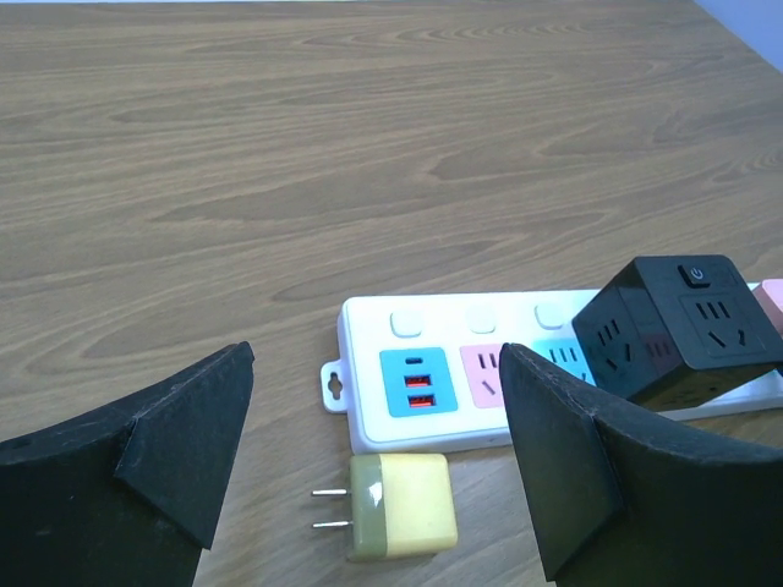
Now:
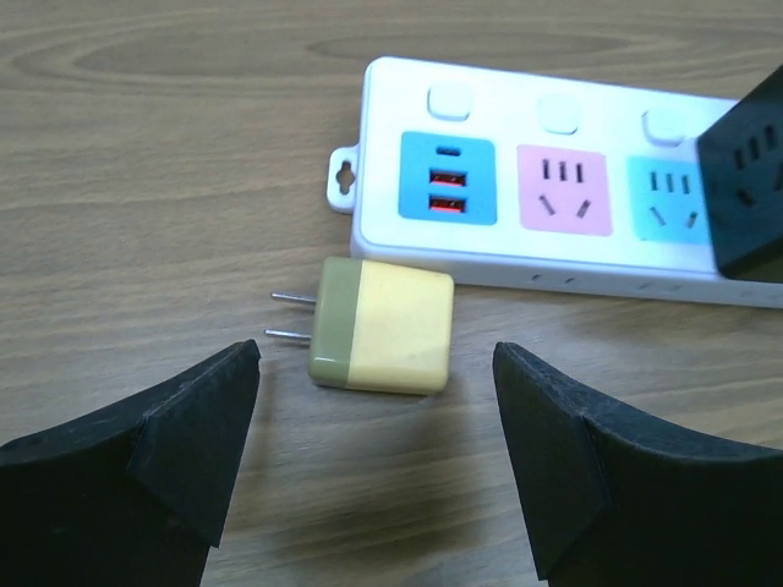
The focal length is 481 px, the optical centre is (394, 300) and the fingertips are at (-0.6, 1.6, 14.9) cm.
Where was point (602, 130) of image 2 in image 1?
[511, 325]
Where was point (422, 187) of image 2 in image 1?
[402, 391]
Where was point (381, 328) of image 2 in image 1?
[404, 506]
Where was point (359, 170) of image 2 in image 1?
[351, 385]
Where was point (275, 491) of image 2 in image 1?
out of view
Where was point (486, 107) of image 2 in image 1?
[432, 322]
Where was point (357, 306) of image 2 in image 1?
[384, 493]
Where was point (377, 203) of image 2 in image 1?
[373, 410]
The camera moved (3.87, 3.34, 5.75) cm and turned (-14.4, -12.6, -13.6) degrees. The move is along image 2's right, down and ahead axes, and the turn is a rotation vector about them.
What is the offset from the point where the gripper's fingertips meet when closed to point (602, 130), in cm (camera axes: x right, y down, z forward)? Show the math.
Match in image 1: (511, 325)
Lens distortion: small
Corrected for the turn = (511, 325) rotated by (14.4, 12.6, 13.6) degrees = (638, 244)
Parallax in y = 244 − 130 = 114 px
Pixels from centre = 244 − 300 = -56 px
Depth = (focal length × move down − pixels from centre × move ahead) ÷ parallax = (481 × 3.34 − (-56) × 5.75) ÷ 114 = (1606.54 − (-322)) ÷ 114 = 1928.54 ÷ 114 = 16.9 cm
Right of the camera ≈ 7.4 cm
Down from the camera ≈ -6.1 cm
Offset = (right, down, depth) − fingertips = (7.4, -6.1, 16.9) − (-0.6, 1.6, 14.9) = (8.0, -7.7, 2.0) cm
Between the fingers? no
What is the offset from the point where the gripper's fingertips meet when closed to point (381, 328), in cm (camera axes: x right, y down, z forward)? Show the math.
Match in image 1: (404, 506)
Lens distortion: small
Corrected for the turn = (404, 506) rotated by (14.4, 12.6, 13.6) degrees = (474, 386)
Parallax in x = 474 − 381 = 93 px
Pixels from centre = 474 − 394 = 80 px
Depth = (focal length × move right − pixels from centre × move ahead) ÷ parallax = (481 × 3.87 − 80 × 5.75) ÷ 93 = (1861.47 − 460) ÷ 93 = 1401.47 ÷ 93 = 15.1 cm
Right of the camera = (x − centre x) × depth ÷ focal length = (381 − 394) × 15.1 ÷ 481 = -0.4 cm
Down from the camera = (y − centre y) × depth ÷ focal length = (328 − 300) × 15.1 ÷ 481 = 0.9 cm
Offset = (right, down, depth) − fingertips = (-0.4, 0.9, 15.1) − (-0.6, 1.6, 14.9) = (0.2, -0.7, 0.2) cm
Between the fingers? maybe
